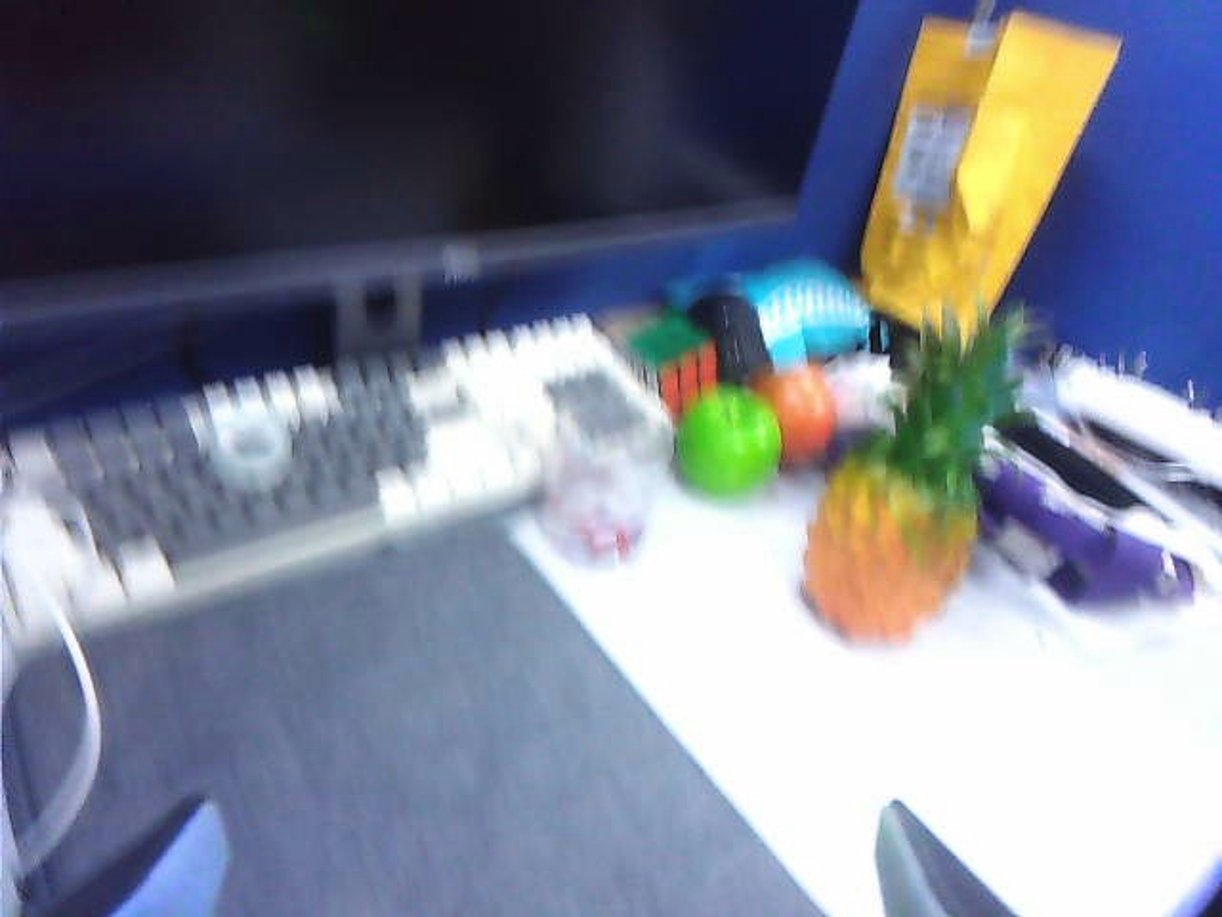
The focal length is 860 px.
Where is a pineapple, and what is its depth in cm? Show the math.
Location: (892, 533)
Edge pixels: (861, 636), (955, 323)
Span in the image = √((955 - 861)² + (636 - 323)²) = 327 px
True span ≈ 20.4 cm
Distance = focal length · true span / span in the image = 860 · 20.4 / 327 = 53.7 cm
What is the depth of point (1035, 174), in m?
0.793
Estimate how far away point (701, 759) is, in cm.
47.1
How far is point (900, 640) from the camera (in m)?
0.573
